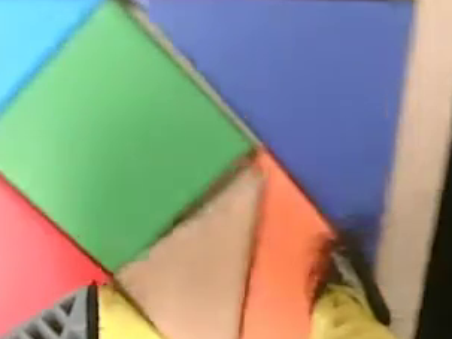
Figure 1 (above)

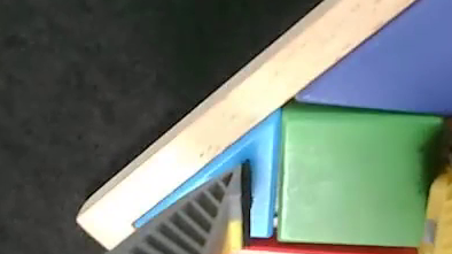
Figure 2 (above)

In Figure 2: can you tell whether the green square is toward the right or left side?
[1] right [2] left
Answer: 1
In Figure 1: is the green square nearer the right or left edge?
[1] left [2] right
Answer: 1
